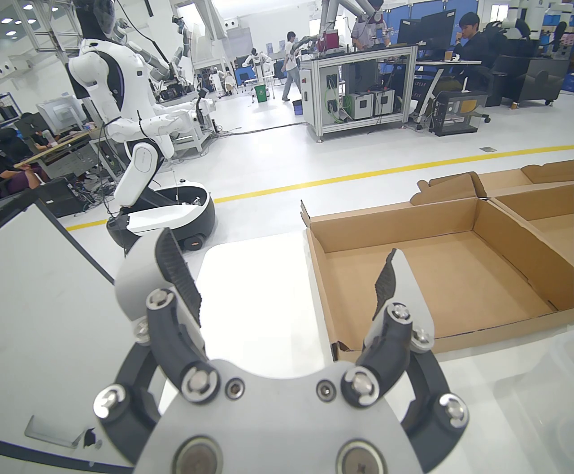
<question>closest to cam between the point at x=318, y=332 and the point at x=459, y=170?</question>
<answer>the point at x=318, y=332</answer>
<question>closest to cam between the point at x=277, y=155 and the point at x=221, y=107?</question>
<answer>the point at x=277, y=155</answer>
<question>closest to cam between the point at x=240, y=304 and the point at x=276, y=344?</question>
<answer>the point at x=276, y=344</answer>
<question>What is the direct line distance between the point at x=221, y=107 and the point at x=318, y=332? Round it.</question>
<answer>23 ft</answer>
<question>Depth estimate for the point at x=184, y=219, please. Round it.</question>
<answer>5 ft</answer>
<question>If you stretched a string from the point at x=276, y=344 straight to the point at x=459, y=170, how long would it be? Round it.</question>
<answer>8 ft</answer>
